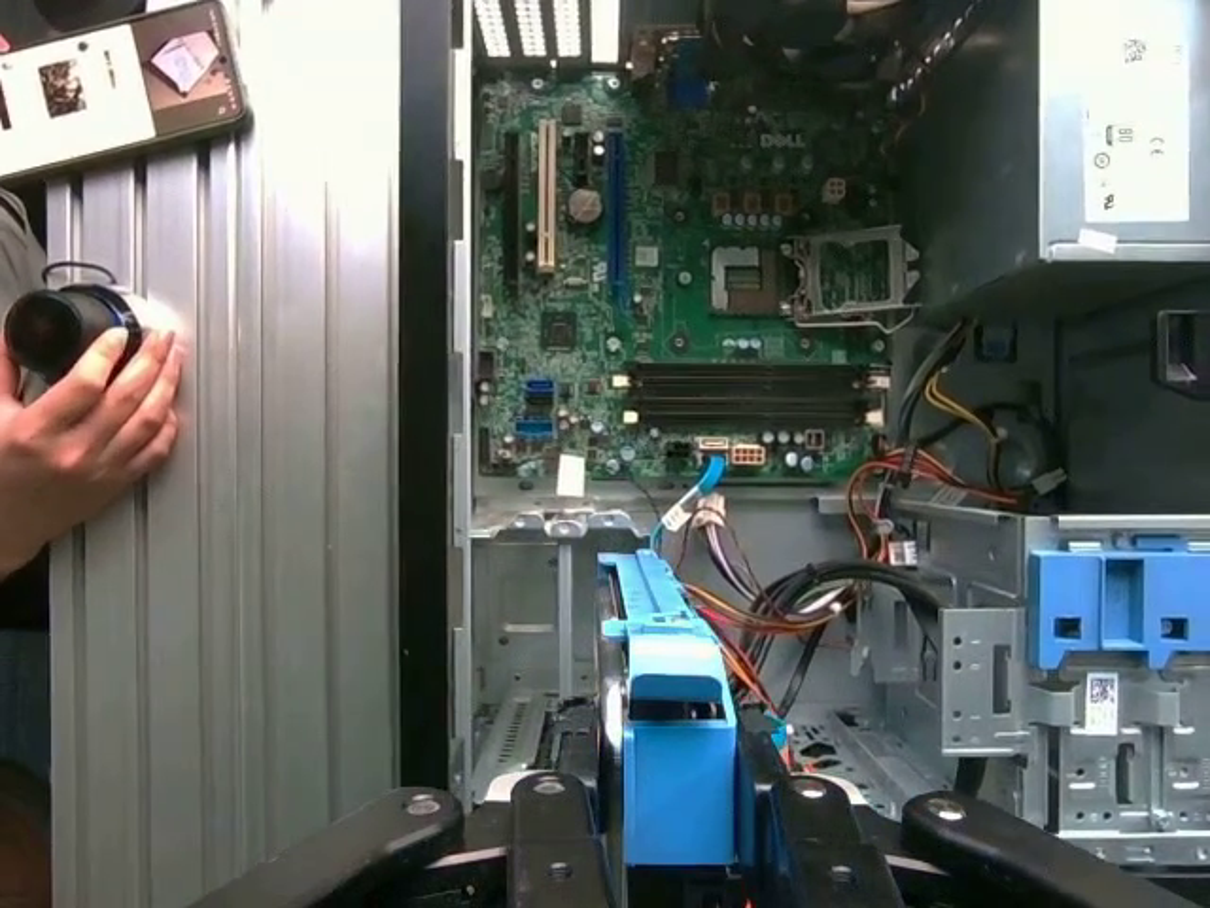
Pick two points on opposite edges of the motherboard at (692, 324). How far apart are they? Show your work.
True span: about 23.5 cm
Opposite edges: (691, 478), (696, 77)
Span in pixels = sqrt((696 - 691)^2 + (478 - 77)^2) = 401 px
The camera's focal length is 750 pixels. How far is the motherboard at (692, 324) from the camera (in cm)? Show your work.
Depth = focal length * true span / span in pixels = 750 * 23.5 / 401 = 44.0 cm
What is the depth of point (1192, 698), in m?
0.300
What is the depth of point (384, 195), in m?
0.459
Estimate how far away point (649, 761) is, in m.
0.138
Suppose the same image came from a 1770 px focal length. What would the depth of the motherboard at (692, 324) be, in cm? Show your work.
Depth = focal length * true span / span in pixels = 1770 * 23.5 / 401 = 103.7 cm
